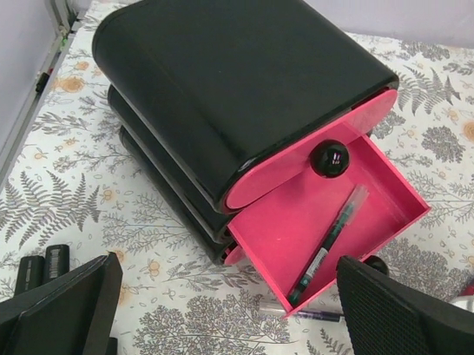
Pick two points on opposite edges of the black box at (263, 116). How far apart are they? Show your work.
Actual size: about 20.4 cm
Edge pixels: (173, 192), (354, 41)
Size in pixels = sqrt((354 - 173)^2 + (192 - 41)^2) = 236 px
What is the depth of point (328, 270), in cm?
33.7
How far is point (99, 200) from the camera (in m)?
0.437
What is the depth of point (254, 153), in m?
0.255
